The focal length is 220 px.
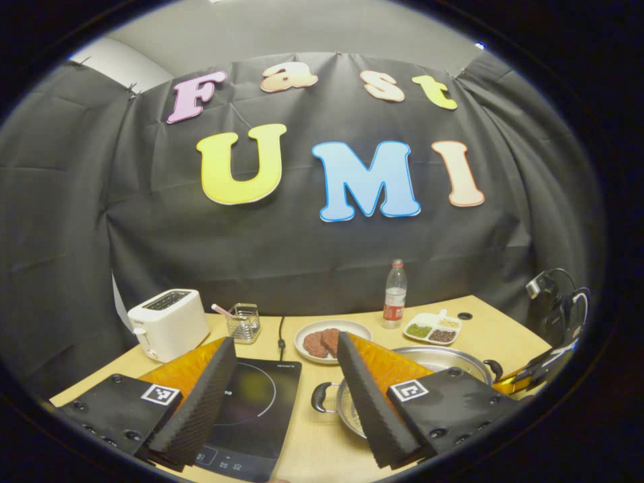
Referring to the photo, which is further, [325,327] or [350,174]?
[350,174]

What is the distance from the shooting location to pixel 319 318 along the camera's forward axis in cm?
73.1

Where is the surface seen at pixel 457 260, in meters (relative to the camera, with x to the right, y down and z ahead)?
(0.564, 0.082, 0.754)

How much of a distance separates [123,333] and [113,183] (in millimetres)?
833

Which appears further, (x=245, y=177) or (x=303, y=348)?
(x=245, y=177)

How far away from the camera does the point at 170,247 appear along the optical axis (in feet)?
2.27

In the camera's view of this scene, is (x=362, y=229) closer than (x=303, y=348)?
No

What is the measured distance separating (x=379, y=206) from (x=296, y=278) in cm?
41.4

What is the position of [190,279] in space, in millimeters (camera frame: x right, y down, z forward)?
(-508, 171, 714)

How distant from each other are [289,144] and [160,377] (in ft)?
2.67

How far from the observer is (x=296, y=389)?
1.032 ft

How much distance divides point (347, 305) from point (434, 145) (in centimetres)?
83.3

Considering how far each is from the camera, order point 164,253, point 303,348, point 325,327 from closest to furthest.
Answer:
point 303,348
point 325,327
point 164,253

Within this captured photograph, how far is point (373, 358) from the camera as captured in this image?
0.11 meters

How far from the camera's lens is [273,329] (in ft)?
2.12

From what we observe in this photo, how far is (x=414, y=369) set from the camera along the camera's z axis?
0.09m

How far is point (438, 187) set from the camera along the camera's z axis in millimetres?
749

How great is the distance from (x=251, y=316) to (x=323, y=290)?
283mm

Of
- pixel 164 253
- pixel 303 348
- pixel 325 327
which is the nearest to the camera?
pixel 303 348

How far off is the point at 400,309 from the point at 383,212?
0.38 metres

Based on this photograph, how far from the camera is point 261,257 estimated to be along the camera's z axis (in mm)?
731

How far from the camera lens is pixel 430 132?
0.75 meters

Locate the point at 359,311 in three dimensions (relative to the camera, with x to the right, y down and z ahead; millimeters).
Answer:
(148, 293, 758)
